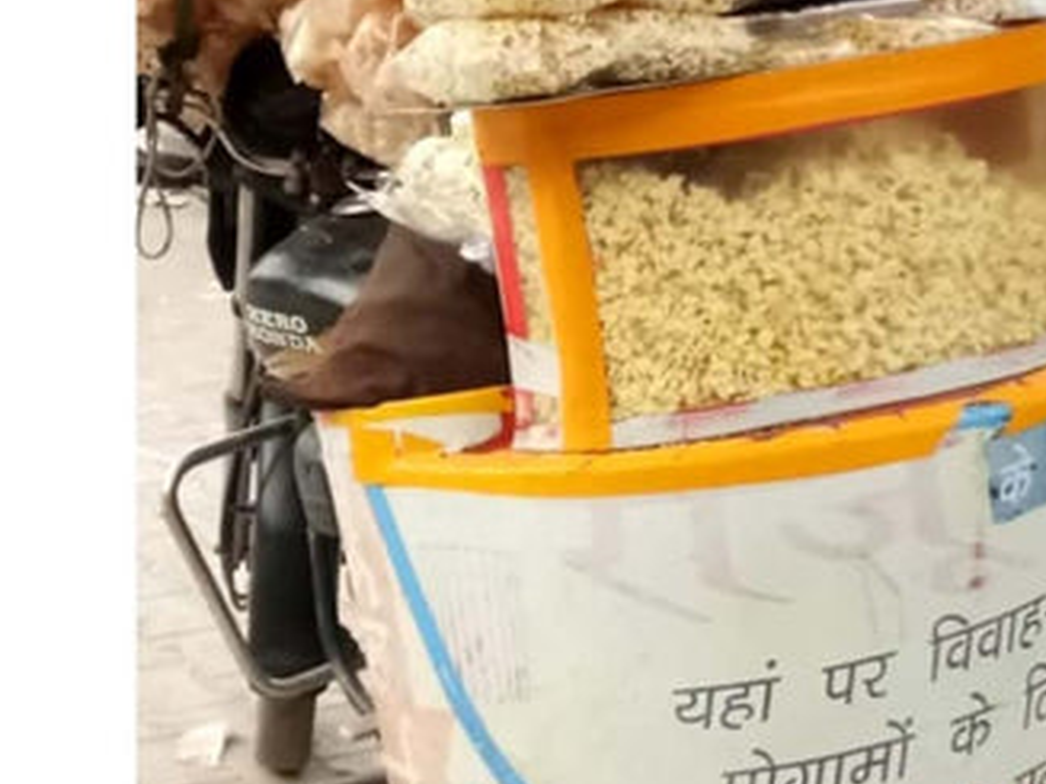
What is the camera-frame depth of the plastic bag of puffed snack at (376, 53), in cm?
330.1
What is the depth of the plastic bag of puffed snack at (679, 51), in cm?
247.5
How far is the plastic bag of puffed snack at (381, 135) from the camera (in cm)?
343.4
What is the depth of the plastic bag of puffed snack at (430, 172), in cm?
283.0
